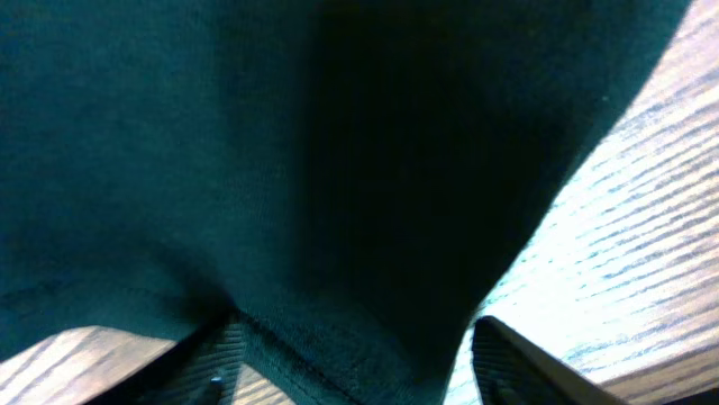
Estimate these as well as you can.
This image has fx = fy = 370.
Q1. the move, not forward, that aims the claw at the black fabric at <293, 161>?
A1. Left 1 cm, up 5 cm

